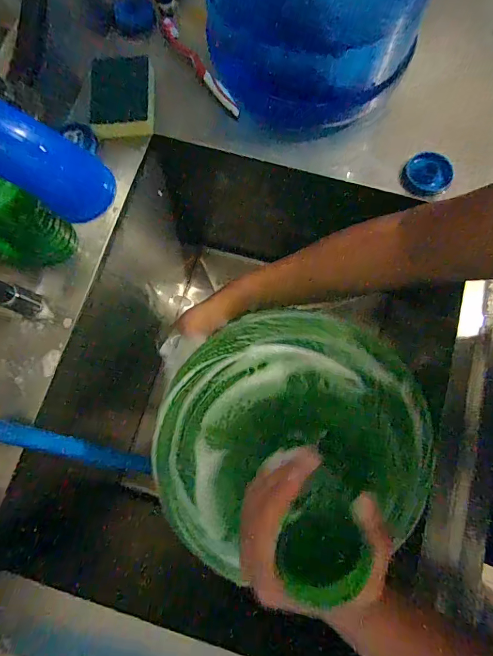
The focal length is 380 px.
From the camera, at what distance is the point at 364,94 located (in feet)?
1.365

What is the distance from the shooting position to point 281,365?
0.990 ft

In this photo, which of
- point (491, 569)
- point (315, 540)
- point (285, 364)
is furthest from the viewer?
point (491, 569)

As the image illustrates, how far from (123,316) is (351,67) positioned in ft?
1.263

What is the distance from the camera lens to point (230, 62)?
15.99 inches

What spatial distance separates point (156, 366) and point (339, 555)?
30.1 cm

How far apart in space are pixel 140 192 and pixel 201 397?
12.19 inches

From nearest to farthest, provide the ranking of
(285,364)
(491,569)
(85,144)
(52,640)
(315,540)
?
(315,540), (285,364), (491,569), (52,640), (85,144)

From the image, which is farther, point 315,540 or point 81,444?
point 81,444

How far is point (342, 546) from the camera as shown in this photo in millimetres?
239

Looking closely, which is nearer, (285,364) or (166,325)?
(285,364)

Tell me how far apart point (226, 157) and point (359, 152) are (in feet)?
0.550

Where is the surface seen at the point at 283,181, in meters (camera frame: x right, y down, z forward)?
(0.046, -0.185, 0.462)

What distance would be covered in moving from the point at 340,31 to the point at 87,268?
1.238ft

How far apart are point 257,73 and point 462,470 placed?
1.589ft

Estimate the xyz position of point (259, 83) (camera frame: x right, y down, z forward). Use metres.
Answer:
(0.014, -0.285, 0.424)

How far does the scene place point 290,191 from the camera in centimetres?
46.7

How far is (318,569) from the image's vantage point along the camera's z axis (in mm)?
231

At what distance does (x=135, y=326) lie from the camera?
18.51 inches

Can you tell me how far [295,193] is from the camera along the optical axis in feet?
1.533

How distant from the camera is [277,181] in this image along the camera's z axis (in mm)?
463

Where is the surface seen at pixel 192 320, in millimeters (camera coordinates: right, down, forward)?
(-65, -10, 458)

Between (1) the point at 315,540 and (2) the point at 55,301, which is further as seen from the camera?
(2) the point at 55,301
